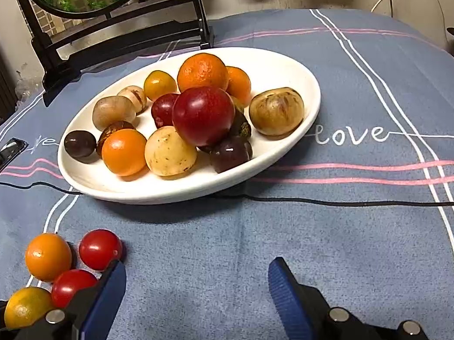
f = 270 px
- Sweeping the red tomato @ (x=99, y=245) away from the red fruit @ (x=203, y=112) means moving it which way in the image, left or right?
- left
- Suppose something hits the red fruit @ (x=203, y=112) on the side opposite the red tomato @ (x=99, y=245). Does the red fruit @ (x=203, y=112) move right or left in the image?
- left
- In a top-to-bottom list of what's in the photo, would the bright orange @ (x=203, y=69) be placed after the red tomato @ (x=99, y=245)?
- no
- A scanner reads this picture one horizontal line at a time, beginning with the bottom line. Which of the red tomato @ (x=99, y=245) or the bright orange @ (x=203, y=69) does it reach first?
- the red tomato
